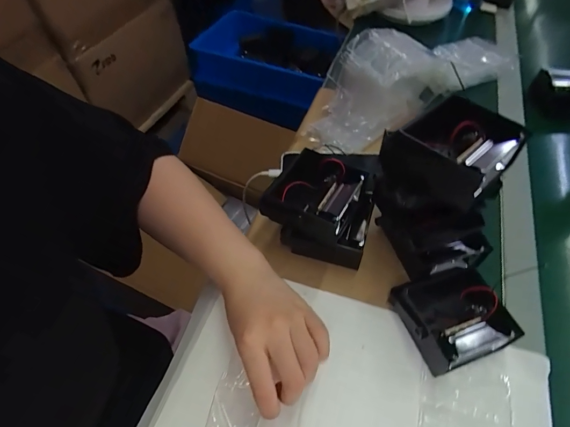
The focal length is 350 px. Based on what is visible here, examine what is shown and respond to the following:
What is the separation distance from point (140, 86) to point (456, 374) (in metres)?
1.691

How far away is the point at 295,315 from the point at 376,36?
1.457 feet

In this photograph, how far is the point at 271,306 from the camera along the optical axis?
30.2 cm

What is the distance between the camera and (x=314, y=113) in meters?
0.568

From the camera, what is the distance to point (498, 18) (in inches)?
32.52

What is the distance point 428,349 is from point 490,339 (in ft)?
0.192

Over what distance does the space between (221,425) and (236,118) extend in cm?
85.1

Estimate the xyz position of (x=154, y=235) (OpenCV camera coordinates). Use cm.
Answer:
(-14.8, 2.6, 40.7)

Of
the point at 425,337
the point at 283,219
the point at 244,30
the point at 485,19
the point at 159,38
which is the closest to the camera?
the point at 425,337

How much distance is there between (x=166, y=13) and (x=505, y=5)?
155.0cm

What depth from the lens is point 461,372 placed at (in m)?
0.319

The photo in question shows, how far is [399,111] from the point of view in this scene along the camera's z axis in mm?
499

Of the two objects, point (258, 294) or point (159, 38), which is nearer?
point (258, 294)

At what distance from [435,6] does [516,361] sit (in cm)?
76.1

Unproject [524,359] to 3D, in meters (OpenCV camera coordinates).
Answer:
(0.242, 0.148, 0.325)

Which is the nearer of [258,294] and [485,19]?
[258,294]

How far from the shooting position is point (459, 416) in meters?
0.292

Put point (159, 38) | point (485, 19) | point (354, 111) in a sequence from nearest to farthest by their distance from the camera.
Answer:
point (354, 111)
point (485, 19)
point (159, 38)

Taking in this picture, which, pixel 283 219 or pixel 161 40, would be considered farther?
pixel 161 40

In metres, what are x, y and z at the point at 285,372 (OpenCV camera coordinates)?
(0.000, 0.124, 0.263)

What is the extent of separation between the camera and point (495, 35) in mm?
833

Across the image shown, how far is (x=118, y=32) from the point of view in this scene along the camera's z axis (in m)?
1.549

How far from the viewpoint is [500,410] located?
0.972 feet
